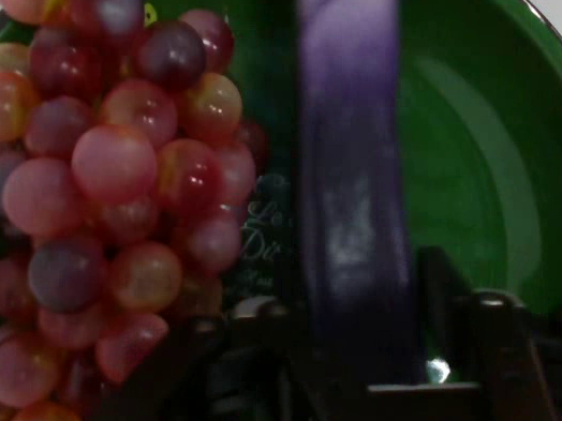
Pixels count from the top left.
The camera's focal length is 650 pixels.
**From where this photo was taken, how far away is the grapes @ column 95, row 198 (cm)? Round it. Digits only.**
17

**Find out if the point at column 426, row 72 is farther than 12 centimetres from the camera
Yes or no?**
yes

**Need the closer of the point at column 499, row 59 and the eggplant @ column 352, row 198 to the camera.**
eggplant @ column 352, row 198

**quick check: the point at column 483, row 274 or the point at column 131, row 28 closer to cam?**
point at column 131, row 28

**Which one is more in the foreground, the point at column 528, row 143 or the point at column 104, row 341?**
point at column 104, row 341

